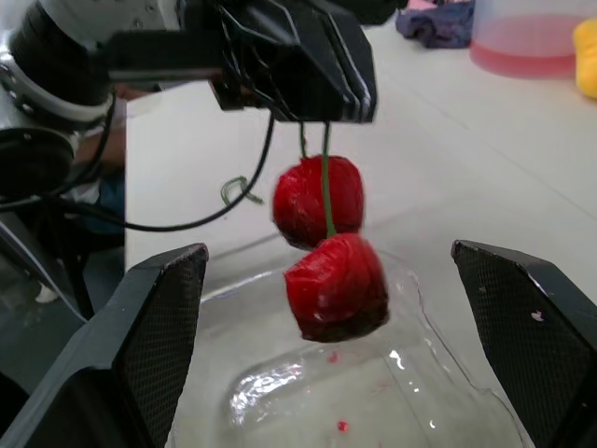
- Find the distance between the point at [574, 287] and the camera. Answer in cm. Answer in JSON.
- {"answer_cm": 6.8}
- How far is the point at [423, 40] from where the picture was taken, in cm? Answer in JSON.
- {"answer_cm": 58.5}
- Check whether the distance from the camera to the point at [130, 113] is below 40 centimeters. Answer in JSON.
- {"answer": false}
- How much farther from the camera is the point at [61, 93] than the point at [314, 112], in cm? Answer in JSON.
- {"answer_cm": 14.0}
- please estimate depth for the point at [516, 348]
Answer in cm. Answer in JSON.
- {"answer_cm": 7.4}
- Checking: how far is the point at [340, 324] from my camera right now, in cm? Answer in JSON.
- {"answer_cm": 9.1}
- Could you work out the distance between the point at [314, 112] and the point at [574, 287], in cm? Answer in JSON.
- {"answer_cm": 6.4}
- Estimate the distance that separates the point at [516, 348] and the point at [423, 40]. Answer in cm. Answer in JSON.
- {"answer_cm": 62.4}
